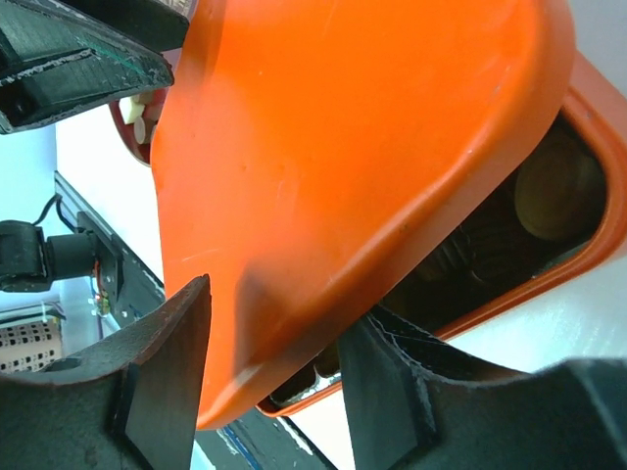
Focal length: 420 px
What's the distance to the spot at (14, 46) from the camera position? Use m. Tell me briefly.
From where the picture was taken, the spot at (14, 46) is about 0.173 metres away.

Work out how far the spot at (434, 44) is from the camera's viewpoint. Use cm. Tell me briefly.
In this image, the depth of the spot at (434, 44) is roughly 9.0 centimetres.

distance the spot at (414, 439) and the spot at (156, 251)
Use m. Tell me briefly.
The distance separating the spot at (414, 439) and the spot at (156, 251) is roughly 0.416 metres.

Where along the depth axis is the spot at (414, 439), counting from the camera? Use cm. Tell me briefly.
From the lens, the spot at (414, 439) is about 6.4 centimetres away.

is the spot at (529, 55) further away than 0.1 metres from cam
No

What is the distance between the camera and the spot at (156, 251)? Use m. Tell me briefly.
Relative to the camera, the spot at (156, 251) sits at a depth of 0.437 metres.

